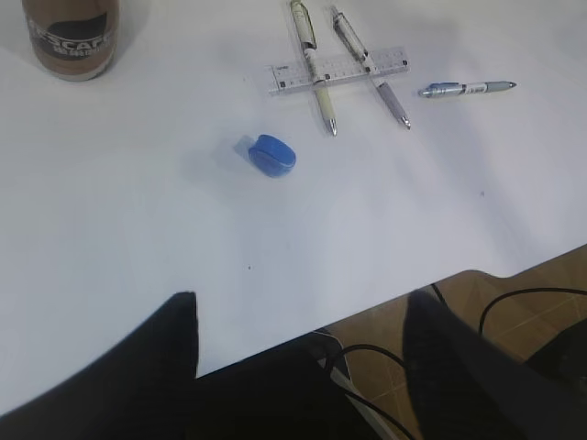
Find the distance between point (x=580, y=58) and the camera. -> The depth is 0.623 meters.
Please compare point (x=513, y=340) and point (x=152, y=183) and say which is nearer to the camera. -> I'd say point (x=152, y=183).
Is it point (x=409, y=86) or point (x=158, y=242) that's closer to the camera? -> point (x=158, y=242)
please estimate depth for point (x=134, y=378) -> 0.078 meters or so.
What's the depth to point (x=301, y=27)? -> Roughly 0.443 meters.
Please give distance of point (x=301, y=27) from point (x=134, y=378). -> I'd say 0.420 meters.
